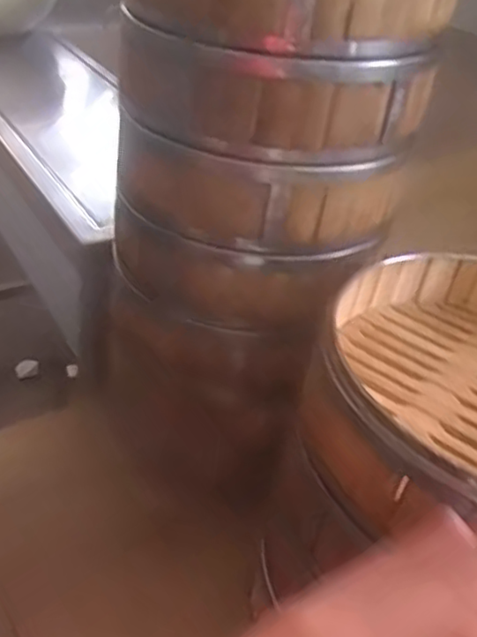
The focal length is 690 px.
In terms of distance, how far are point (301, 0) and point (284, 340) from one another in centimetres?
23.0

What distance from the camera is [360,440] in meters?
0.357

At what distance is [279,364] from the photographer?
0.518m

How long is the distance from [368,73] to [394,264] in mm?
122

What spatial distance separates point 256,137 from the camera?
0.411m

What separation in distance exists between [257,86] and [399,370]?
18.5cm

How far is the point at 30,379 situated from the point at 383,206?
144.1 cm

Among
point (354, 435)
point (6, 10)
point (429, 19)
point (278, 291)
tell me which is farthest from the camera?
point (6, 10)

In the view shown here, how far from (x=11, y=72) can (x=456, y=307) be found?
3.950 ft

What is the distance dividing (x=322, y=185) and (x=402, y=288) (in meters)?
0.096

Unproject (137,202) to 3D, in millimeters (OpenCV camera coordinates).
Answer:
(-74, -85, 495)

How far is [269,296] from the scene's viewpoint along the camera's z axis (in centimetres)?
47.7

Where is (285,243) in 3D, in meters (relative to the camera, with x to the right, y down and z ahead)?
(0.029, -0.049, 0.453)

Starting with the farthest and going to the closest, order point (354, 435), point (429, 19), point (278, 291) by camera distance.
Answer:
point (278, 291)
point (429, 19)
point (354, 435)

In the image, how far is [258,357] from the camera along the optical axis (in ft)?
1.679

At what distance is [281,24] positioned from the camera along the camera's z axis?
371 millimetres

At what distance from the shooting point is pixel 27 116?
1550 mm

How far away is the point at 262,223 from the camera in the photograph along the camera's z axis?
0.439 metres

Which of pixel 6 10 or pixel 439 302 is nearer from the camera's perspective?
pixel 439 302

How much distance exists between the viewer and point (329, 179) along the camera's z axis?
0.432m

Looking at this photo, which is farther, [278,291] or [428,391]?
[278,291]

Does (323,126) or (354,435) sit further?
(323,126)

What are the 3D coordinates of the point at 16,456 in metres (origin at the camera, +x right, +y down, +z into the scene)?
(-0.203, 0.125, 0.613)
